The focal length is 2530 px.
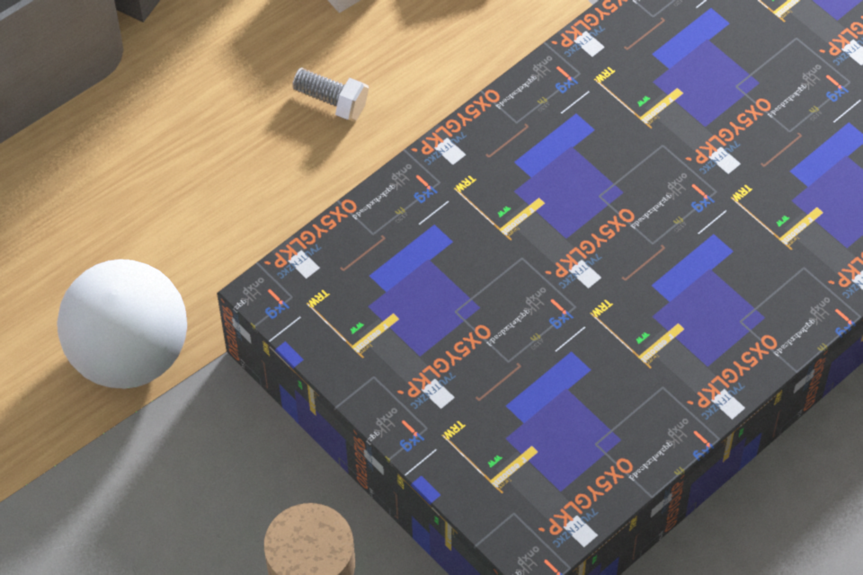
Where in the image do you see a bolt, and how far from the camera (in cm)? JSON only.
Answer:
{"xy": [333, 92], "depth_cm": 120.5}

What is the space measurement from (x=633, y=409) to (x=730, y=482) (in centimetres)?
7.2

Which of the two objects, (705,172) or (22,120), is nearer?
(705,172)

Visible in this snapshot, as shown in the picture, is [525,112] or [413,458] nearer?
[413,458]

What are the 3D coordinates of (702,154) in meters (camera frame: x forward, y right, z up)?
(1.136, 0.122, 0.060)

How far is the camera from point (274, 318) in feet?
3.594

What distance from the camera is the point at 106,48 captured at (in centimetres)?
121.0

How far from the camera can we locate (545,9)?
1.244m

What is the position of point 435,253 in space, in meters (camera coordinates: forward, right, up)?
(1.111, 0.002, 0.015)

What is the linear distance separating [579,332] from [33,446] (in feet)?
0.816

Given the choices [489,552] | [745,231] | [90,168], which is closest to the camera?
[489,552]

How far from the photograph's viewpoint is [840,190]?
3.693 ft

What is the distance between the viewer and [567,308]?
109.7 cm

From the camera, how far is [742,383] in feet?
3.536

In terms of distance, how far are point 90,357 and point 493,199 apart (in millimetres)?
190

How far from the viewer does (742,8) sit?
3.859 ft

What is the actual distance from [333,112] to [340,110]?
14 mm

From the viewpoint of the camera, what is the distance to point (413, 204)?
3.688ft
